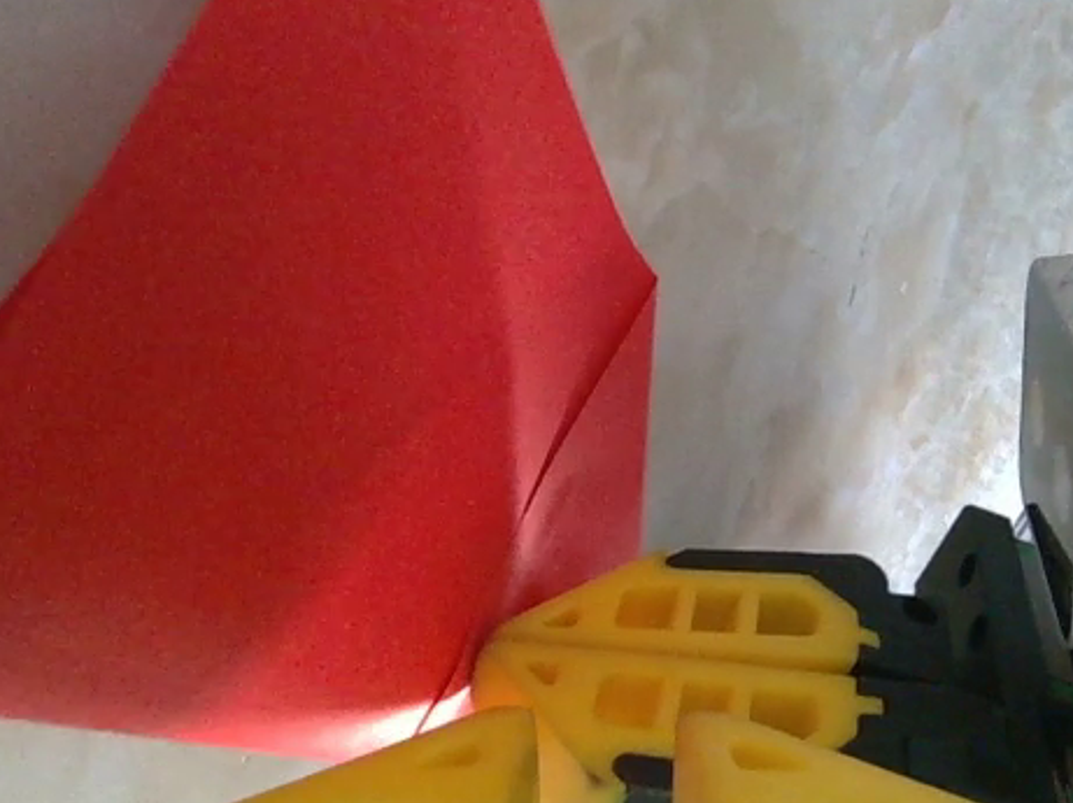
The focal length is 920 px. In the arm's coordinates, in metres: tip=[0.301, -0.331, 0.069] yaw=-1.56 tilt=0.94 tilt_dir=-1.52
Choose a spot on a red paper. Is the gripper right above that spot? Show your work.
Red paper: pixel (301, 413)
Where the gripper would land: (297, 583)
Gap right in the image ≈ 0.004 m
Gap up in the image ≈ 0.024 m
Image right, in the arm's axes = (cos(yaw), sin(yaw)) = (cos(-1.56), sin(-1.56)) = (0.011, -1.000)
Image up, in the arm's axes = (-sin(yaw), cos(yaw)) = (1.000, 0.011)
Move = gap right × image right + gap up × image up = 0.004 × (0.011, -1.000) + 0.024 × (1.000, 0.011) = (0.024, -0.004) m
New position = tip + move = (0.301, -0.331) + (0.024, -0.004) = (0.325, -0.335) m
Length of the move = √(0.024² + (-0.004)²) = 0.024 m
Lined up (within 0.02 m)? 0.024 ≥ 0.02, so no
